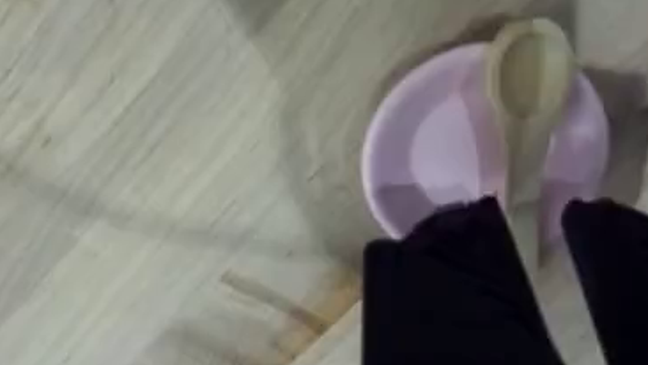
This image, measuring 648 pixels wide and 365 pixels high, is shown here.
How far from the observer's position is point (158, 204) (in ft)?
0.712

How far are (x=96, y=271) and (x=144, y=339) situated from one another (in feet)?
0.107

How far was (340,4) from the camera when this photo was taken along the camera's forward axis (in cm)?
18.6

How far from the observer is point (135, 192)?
214 mm

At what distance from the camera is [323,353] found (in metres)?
0.251

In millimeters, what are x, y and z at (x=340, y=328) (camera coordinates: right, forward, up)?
(7, 246, -55)

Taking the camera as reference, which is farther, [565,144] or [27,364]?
[27,364]

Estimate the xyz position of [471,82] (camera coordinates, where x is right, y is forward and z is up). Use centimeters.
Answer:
(4.5, 19.2, 3.0)

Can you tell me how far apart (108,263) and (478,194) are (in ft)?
0.419

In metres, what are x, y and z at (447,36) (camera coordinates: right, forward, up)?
(0.037, 0.191, 0.044)

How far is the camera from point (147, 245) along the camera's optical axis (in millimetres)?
225

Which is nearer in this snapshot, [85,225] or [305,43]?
[305,43]

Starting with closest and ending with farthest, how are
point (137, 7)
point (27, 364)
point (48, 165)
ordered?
point (137, 7) < point (48, 165) < point (27, 364)

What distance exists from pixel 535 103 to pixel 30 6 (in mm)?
148

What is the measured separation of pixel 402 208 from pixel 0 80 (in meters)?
0.126

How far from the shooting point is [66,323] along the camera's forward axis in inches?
9.43

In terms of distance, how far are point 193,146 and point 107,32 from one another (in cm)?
4.1

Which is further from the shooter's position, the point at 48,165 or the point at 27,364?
the point at 27,364

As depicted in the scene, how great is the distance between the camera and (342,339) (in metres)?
0.248

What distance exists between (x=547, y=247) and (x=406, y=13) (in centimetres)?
10.0

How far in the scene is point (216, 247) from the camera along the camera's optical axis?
225mm

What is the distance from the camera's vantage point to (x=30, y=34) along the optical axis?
7.44 inches

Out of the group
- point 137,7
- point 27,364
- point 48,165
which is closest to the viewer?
point 137,7
